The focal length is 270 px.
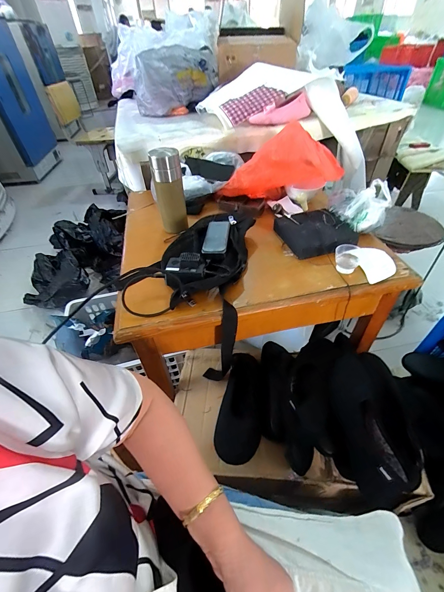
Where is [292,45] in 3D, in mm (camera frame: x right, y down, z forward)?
(267, -948, 1021)

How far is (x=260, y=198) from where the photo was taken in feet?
2.514

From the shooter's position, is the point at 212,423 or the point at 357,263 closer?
the point at 357,263

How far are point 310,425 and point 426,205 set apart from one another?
2010 mm

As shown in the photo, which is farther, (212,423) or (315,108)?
(315,108)

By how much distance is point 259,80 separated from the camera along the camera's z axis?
39.13 inches

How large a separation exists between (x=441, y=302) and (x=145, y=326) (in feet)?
4.507

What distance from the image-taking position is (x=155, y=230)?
29.44 inches

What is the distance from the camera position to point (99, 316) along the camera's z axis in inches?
40.60

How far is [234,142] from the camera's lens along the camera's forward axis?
882 millimetres

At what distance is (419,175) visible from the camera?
1656 mm

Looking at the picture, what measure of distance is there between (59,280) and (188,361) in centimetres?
88.4

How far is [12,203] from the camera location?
211.2cm

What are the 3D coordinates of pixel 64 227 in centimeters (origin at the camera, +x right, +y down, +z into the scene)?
(-95.2, -41.5, 162.7)

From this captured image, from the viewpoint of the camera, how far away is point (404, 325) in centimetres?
116.1

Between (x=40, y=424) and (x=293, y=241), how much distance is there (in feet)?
1.825

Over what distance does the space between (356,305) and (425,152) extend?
164.8 centimetres

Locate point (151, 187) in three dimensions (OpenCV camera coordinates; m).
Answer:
(-0.227, -0.351, 0.874)

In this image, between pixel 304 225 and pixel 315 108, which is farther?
pixel 315 108

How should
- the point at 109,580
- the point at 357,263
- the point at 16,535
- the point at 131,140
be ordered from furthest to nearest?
the point at 131,140 → the point at 357,263 → the point at 109,580 → the point at 16,535

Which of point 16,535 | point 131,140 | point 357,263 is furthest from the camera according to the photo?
point 131,140

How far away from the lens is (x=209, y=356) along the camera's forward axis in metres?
0.784

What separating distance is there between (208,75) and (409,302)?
120.0cm
